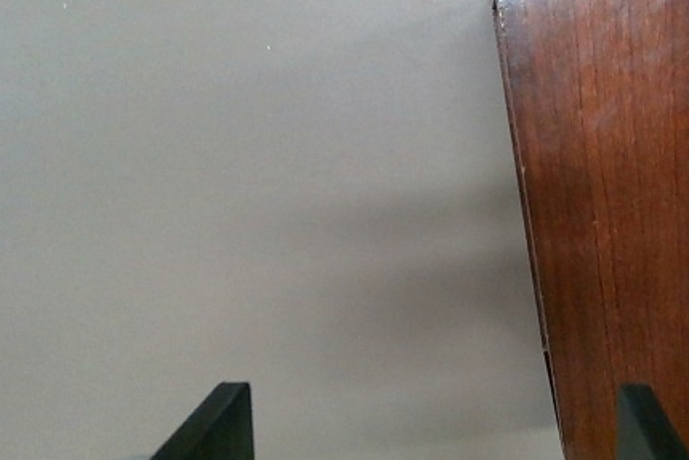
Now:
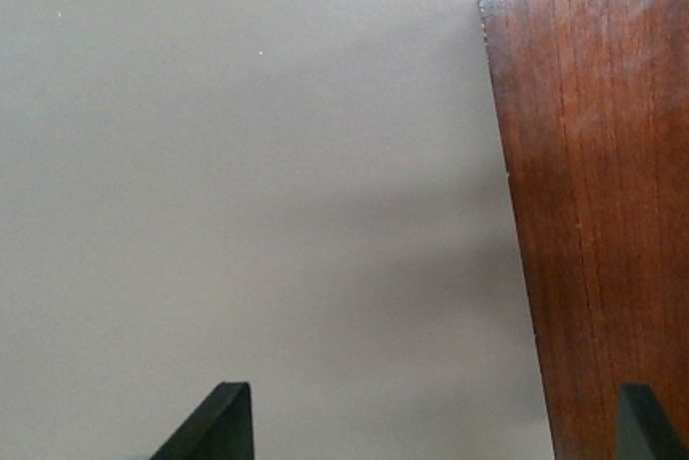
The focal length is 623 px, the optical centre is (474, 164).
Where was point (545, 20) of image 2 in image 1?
[564, 10]
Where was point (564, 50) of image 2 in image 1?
[583, 42]
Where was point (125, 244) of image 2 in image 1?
[126, 240]
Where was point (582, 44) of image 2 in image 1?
[602, 36]
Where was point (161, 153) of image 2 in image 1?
[164, 147]
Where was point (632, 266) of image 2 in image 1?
[648, 265]
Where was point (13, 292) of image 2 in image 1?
[10, 288]
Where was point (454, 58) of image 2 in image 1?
[464, 56]
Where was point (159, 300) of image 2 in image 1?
[159, 298]
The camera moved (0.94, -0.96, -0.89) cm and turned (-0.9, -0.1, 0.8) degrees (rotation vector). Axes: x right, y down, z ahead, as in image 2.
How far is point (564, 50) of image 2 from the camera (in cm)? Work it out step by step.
Same point in image 1: (583, 42)
Lens distortion: small
Corrected for the turn = (583, 42) rotated by (0.9, 0.1, -0.8) degrees = (583, 30)
Disparity in y = 30 - 50 = -20 px
Pixels from centre = 30 - 164 = -134 px
Depth = (focal length * move down - pixels from centre * move ahead) / disparity = (623 * (-0.96) - (-134) * (-0.89)) / (-20) = (-598.08 - 119.26) / (-20) = -717.34 / (-20) = 35.9 cm
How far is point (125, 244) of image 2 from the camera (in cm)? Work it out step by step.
Same point in image 1: (126, 240)
Lens distortion: small
Corrected for the turn = (126, 240) rotated by (0.9, 0.1, -0.8) degrees = (129, 235)
Disparity in y = 235 - 244 = -9 px, too small to triangulate
Estimated depth: about 59.9 cm
